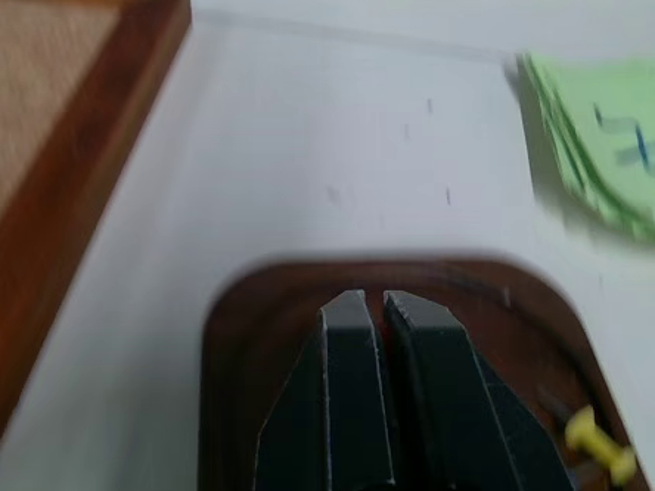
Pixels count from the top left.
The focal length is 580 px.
Of the surface at (2, 420) and the surface at (431, 400), the one sitting further away is the surface at (2, 420).
Judging by eye, the yellow pin at (599, 444) is 129 mm from the camera.
Taking depth into account, the yellow pin at (599, 444) and the surface at (112, 165) are 145 mm apart.
The picture puts the surface at (553, 195) at a depth of 185 mm.
The surface at (573, 294) sits 160 mm from the camera.
From the lens, the surface at (530, 227) is about 175 mm away.
Seen from the camera, the surface at (270, 213) lies at a depth of 166 mm.
